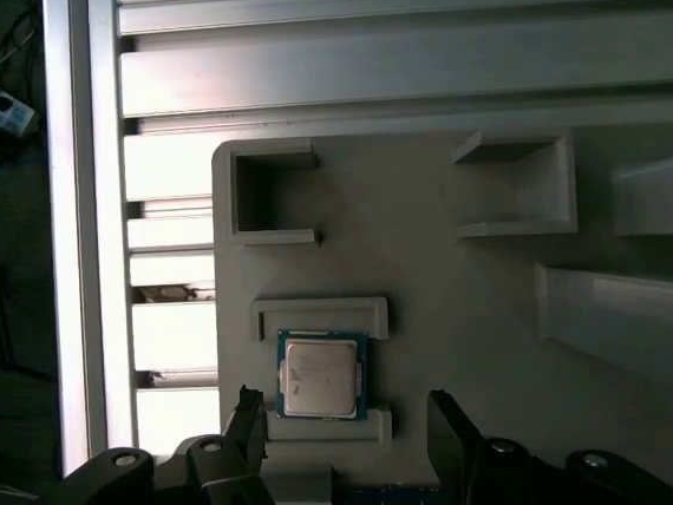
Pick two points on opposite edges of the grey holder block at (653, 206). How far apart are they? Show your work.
Actual span ≈ 2.8 cm
Edges: (652, 163), (654, 233)
Span in pixels = √((654 - 652)² + (233 - 163)²) = 70 px
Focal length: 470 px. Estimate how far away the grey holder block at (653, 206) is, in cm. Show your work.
Distance from the camera = focal length × actual span / span in pixels = 470 × 2.8 / 70 = 18.8 cm
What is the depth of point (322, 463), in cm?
20.6
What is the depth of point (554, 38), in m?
0.211
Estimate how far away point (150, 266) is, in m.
0.219
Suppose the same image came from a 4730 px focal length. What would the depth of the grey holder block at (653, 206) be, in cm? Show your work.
Distance from the camera = focal length × actual span / span in pixels = 4730 × 2.8 / 70 = 189.2 cm
